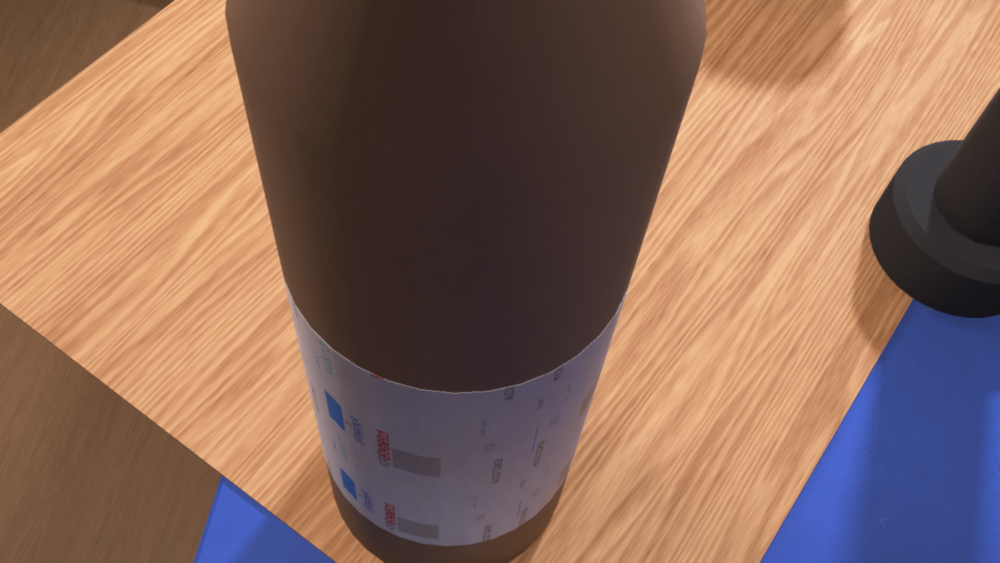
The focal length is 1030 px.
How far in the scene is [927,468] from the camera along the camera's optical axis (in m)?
0.399

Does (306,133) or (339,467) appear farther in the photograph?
(339,467)

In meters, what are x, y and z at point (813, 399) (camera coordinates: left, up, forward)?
(-0.125, -0.047, 0.410)

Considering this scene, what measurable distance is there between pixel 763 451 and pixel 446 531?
14.3 cm

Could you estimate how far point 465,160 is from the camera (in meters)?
0.163

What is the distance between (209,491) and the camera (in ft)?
4.034

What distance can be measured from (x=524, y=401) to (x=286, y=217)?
2.99 inches

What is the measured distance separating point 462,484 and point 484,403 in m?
0.053

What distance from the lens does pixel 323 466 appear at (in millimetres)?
383

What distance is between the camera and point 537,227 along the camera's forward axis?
0.179 meters

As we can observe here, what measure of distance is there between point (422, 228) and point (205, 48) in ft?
1.150

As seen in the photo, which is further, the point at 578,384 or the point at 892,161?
the point at 892,161

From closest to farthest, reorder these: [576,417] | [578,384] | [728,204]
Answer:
[578,384] < [576,417] < [728,204]

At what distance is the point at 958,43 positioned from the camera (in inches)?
20.46

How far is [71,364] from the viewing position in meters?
1.305

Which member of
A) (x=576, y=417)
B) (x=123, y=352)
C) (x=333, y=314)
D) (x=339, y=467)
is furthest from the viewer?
(x=123, y=352)

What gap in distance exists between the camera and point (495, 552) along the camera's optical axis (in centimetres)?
34.8

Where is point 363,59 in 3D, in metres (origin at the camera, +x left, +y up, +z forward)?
(0.021, 0.034, 0.158)

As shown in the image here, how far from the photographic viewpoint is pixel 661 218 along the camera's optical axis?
45.2 cm

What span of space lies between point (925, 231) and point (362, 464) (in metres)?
0.254

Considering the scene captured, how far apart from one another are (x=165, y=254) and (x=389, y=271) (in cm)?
26.4

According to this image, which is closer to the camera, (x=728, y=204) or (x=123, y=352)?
(x=123, y=352)

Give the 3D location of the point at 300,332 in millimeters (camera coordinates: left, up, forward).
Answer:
(49, -13, 254)
